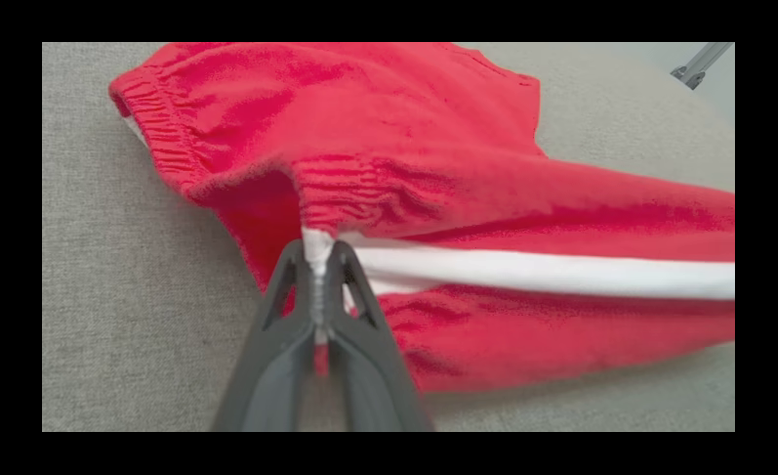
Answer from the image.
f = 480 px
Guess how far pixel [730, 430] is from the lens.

It's roughly 28.1 cm from the lens.

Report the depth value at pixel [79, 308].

It's roughly 16.4 cm from the lens.

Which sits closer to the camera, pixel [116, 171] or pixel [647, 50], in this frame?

Pixel [116, 171], it seems.

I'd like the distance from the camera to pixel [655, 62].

Pixel [655, 62] sits about 114.1 cm away.

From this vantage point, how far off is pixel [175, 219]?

The depth is 20.0 cm.

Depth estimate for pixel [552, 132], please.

It's roughly 38.4 cm from the lens.

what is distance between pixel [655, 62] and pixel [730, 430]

Somewhere around 108.2 cm.

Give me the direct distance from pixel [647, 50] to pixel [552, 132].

That's roughly 89.7 cm.

